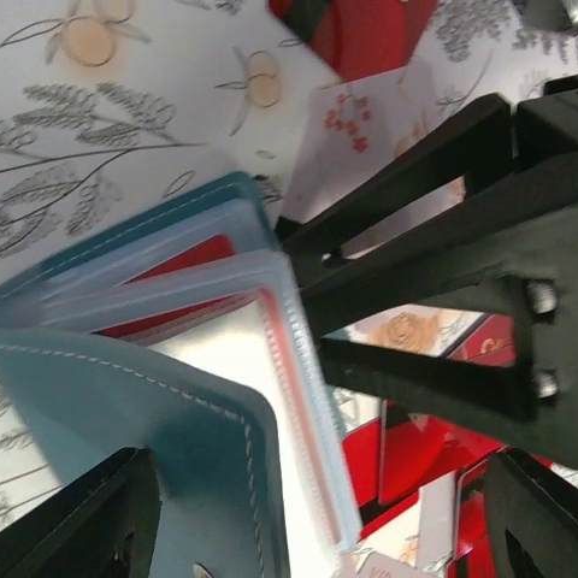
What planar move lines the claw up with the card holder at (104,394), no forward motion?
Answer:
38 millimetres to the left / 17 millimetres up
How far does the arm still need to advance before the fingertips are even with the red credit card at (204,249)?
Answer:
56 millimetres
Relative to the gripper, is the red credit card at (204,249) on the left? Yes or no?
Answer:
Yes
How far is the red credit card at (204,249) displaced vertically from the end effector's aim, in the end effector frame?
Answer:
22 millimetres up
